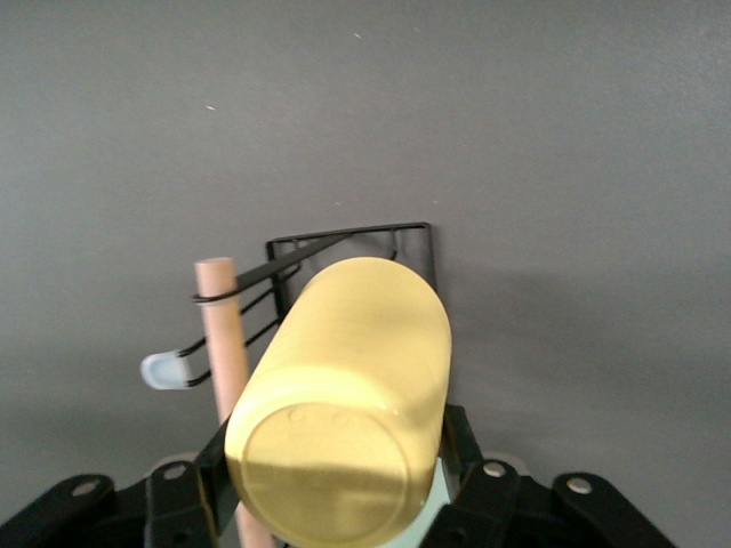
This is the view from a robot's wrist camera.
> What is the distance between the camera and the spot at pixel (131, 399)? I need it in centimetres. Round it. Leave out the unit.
43
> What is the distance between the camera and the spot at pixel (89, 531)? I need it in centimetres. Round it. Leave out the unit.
10
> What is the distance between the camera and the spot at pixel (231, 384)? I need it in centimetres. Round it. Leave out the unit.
18
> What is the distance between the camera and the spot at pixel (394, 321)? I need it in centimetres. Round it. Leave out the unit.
14
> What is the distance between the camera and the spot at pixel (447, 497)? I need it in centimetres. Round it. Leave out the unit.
29
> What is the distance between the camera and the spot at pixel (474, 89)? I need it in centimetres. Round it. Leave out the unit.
30
